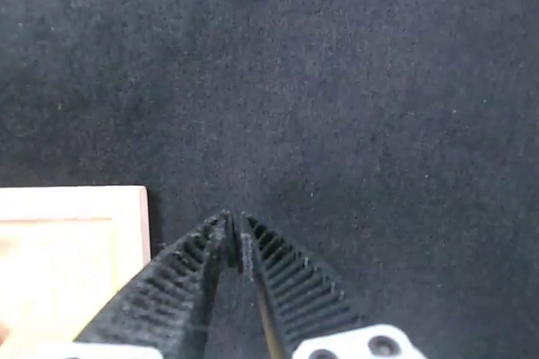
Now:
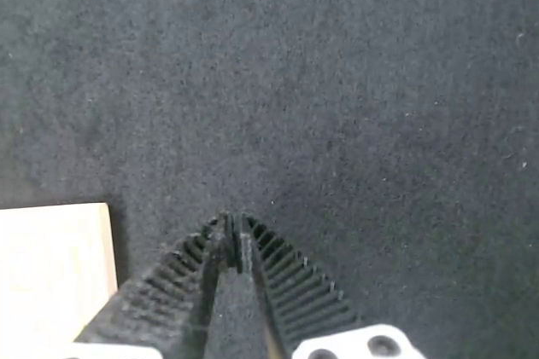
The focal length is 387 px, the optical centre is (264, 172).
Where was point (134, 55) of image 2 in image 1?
[180, 35]
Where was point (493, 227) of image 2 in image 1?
[532, 229]
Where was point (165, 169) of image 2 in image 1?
[205, 154]
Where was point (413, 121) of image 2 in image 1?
[460, 118]
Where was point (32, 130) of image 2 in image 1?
[71, 106]
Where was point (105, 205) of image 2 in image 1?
[144, 188]
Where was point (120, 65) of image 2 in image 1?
[165, 44]
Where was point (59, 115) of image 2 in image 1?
[100, 93]
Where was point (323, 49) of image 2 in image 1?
[373, 40]
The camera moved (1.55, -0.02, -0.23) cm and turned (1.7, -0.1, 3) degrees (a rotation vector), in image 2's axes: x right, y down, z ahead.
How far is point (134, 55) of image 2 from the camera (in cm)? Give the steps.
Same point in image 1: (180, 35)
Lens distortion: small
Without the rotation = (180, 35) rotated by (-1.7, 0.1, -3) degrees = (175, 52)
Parallax in x = 175 − 134 = 41 px
Pixels from centre = 175 − 264 = -89 px
Depth = (focal length × move right − pixels from centre × move ahead) / parallax = (387 × 1.55 − (-89) × (-0.23)) / 41 = (599.85 − 20.47) / 41 = 579.38 / 41 = 14.1 cm
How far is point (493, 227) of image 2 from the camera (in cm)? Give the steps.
Same point in image 1: (532, 229)
Lens distortion: small
Without the rotation = (532, 229) rotated by (-1.7, 0.1, -3) degrees = (537, 227)
Parallax in x = 537 − 493 = 44 px
Pixels from centre = 537 − 264 = 273 px
Depth = (focal length × move right − pixels from centre × move ahead) / parallax = (387 × 1.55 − 273 × (-0.23)) / 44 = (599.85 − (-62.79)) / 44 = 662.64 / 44 = 15.1 cm
